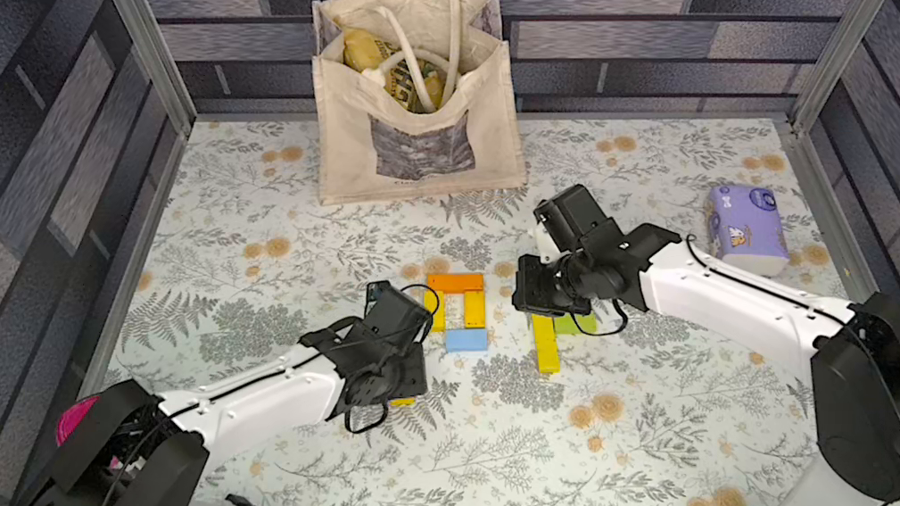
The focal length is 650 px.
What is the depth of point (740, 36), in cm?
115.0
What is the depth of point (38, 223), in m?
0.846
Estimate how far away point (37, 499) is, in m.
0.445
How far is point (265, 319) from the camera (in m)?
0.970
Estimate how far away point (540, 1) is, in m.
1.094
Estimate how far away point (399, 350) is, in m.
0.725
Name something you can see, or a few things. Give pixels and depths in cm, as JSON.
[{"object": "beige canvas tote bag", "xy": [416, 84], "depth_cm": 97.5}]
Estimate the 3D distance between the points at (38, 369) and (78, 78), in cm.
40.5
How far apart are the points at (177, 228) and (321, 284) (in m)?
0.275
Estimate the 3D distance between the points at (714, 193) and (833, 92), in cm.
34.5
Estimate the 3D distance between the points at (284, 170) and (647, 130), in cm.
67.5
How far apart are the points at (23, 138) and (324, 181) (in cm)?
42.0
